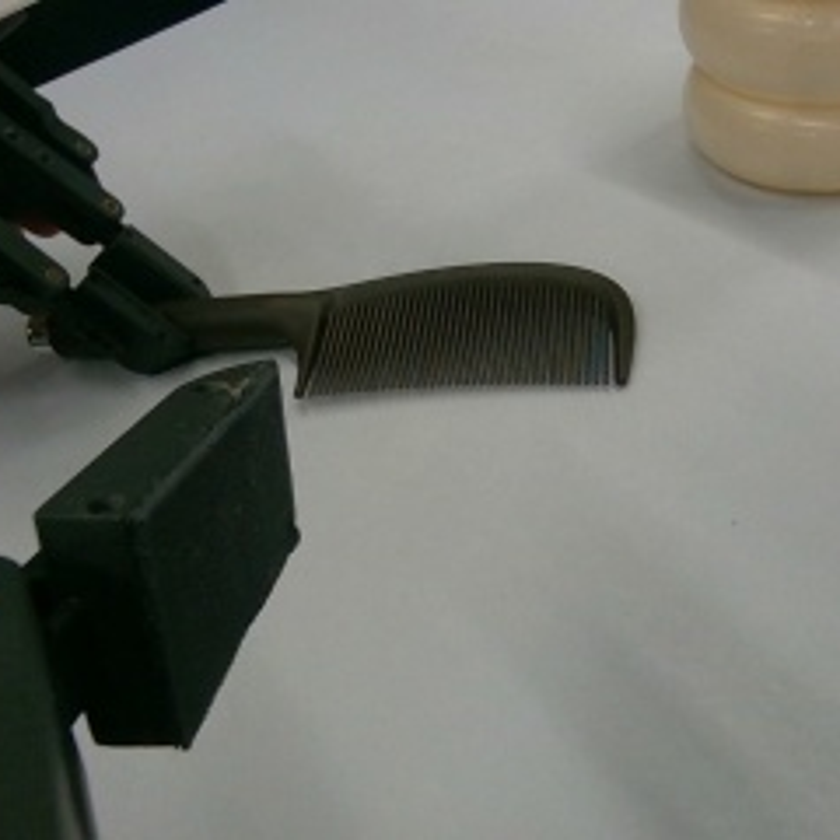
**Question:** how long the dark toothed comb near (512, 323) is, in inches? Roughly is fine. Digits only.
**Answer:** 6

